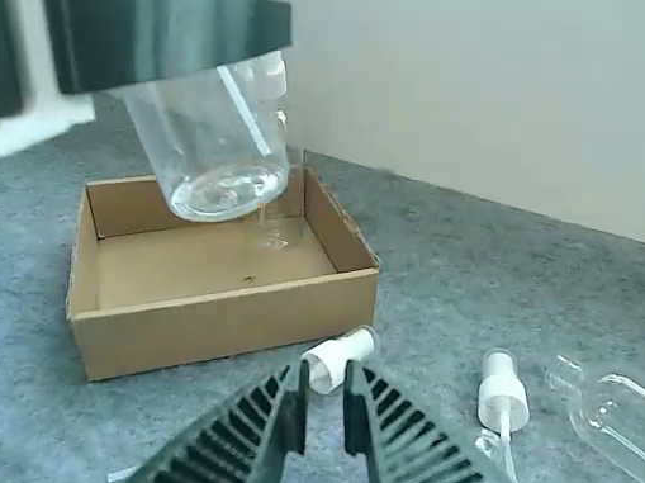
how far is it point (570, 98) to point (107, 209)
I need it in metres. Format: JSON
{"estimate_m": 0.333}
Quick one: depth of point (636, 350)? I need it in metres. Format: JSON
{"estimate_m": 0.314}
which is deeper point (399, 306) or point (570, 98)
Format: JSON
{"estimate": "point (570, 98)"}
